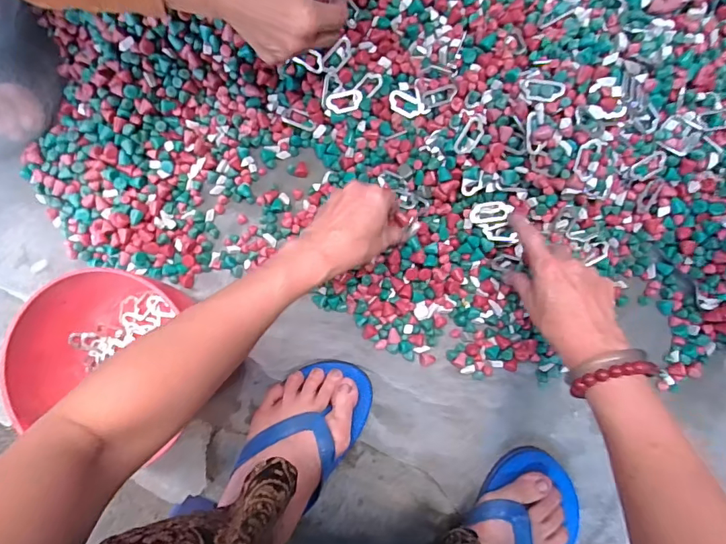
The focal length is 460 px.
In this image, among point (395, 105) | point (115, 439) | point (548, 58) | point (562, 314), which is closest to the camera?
point (115, 439)

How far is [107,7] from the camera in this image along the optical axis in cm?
38.1

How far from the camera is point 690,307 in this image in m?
0.484

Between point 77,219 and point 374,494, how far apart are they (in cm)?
45.0

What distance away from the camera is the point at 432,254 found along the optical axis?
1.625 feet

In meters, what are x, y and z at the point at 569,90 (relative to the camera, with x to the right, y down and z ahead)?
(0.193, -0.170, 0.433)

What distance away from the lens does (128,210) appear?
0.505 metres

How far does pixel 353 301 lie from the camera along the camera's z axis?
50.4 centimetres

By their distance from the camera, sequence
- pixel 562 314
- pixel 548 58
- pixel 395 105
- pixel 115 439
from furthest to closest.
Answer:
pixel 395 105, pixel 548 58, pixel 562 314, pixel 115 439

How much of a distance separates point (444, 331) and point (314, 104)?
28.4 centimetres

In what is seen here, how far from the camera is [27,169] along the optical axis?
52.3 centimetres

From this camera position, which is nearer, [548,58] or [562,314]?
[562,314]

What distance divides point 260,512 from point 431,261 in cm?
31.2

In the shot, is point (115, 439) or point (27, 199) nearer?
point (115, 439)

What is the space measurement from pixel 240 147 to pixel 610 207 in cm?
40.2

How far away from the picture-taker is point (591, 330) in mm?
376

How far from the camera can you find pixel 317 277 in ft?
1.234

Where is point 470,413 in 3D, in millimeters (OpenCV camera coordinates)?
(117, 153, 502)

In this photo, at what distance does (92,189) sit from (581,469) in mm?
607

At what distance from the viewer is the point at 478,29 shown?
479 mm

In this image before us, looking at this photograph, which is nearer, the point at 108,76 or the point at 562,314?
the point at 562,314

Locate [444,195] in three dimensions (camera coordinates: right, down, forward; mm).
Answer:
(86, -80, 490)

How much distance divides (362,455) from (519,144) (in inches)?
14.45
